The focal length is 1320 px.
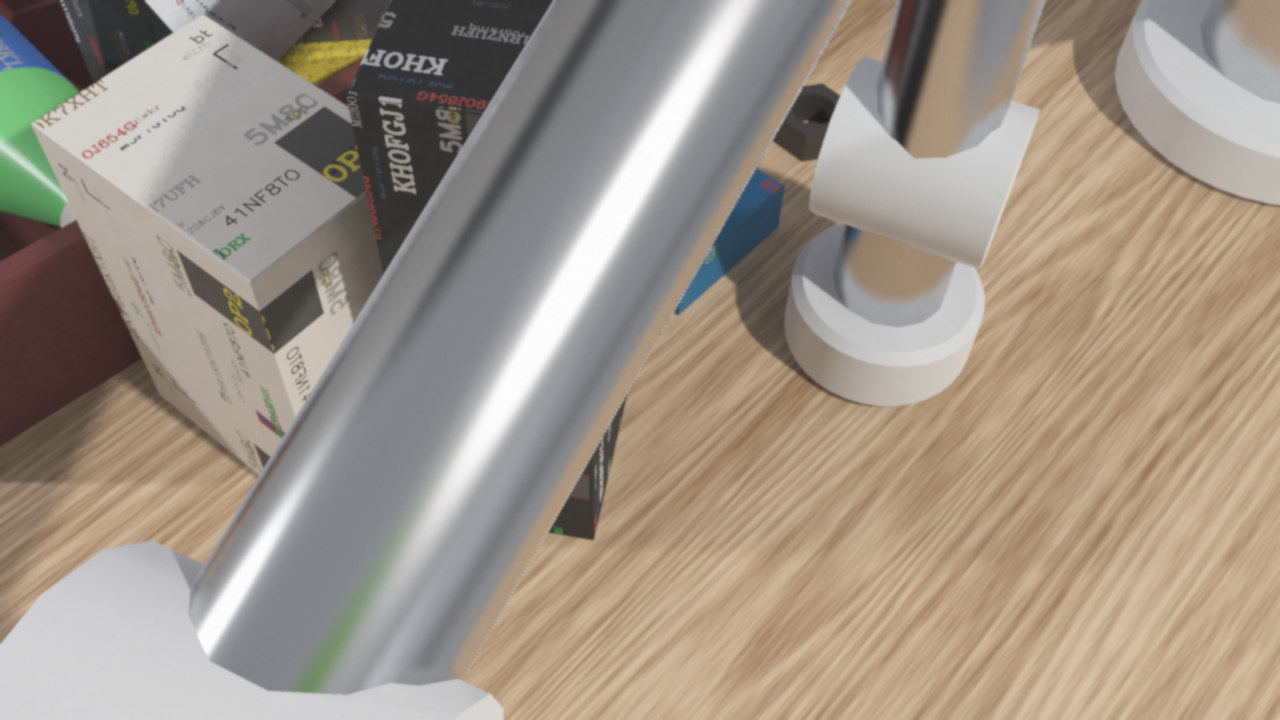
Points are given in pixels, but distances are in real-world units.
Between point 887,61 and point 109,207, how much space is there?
10.04 inches

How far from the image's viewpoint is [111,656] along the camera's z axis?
7.51 inches

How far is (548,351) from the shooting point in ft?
0.661

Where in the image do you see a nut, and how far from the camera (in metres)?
(805, 133), 0.602 metres

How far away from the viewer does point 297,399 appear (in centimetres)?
42.3

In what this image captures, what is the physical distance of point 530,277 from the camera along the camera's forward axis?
202 millimetres

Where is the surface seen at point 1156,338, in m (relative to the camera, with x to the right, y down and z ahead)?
(0.219, -0.009, 0.558)

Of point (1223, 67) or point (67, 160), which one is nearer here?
point (67, 160)

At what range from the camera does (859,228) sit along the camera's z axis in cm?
48.3

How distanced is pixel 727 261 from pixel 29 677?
407 millimetres

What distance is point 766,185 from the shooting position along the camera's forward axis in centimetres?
56.6

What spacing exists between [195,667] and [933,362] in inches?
14.50

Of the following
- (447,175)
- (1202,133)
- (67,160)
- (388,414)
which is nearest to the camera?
(388,414)

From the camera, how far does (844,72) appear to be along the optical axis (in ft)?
2.140

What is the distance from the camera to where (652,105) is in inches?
8.18

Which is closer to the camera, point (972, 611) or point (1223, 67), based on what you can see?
point (972, 611)

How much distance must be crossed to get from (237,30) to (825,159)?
10.14 inches

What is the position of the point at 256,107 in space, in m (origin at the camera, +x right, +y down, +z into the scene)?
(-0.121, -0.080, 0.415)
